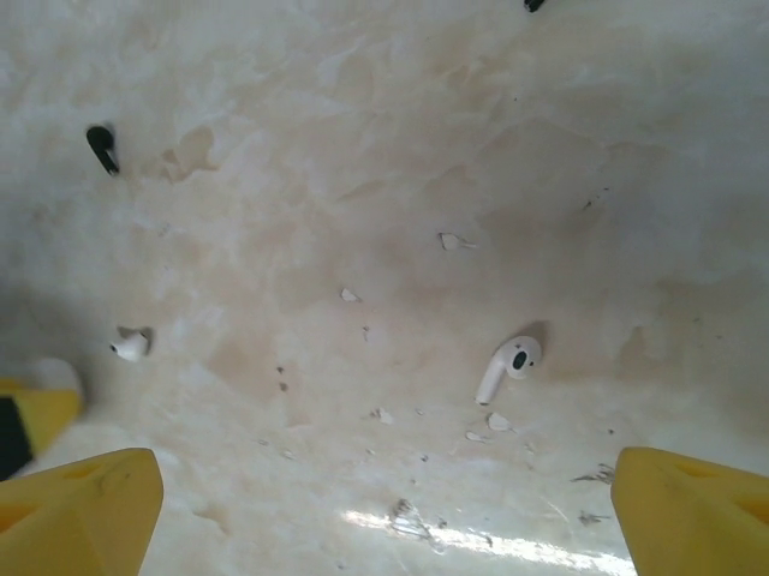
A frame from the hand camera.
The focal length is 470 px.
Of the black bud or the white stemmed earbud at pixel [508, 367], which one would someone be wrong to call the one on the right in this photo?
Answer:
the black bud
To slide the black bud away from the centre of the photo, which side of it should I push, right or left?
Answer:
right
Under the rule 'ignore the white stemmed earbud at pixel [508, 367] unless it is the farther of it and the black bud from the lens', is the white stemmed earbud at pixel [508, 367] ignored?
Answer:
yes
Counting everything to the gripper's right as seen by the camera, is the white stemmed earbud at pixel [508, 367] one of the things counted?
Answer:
yes
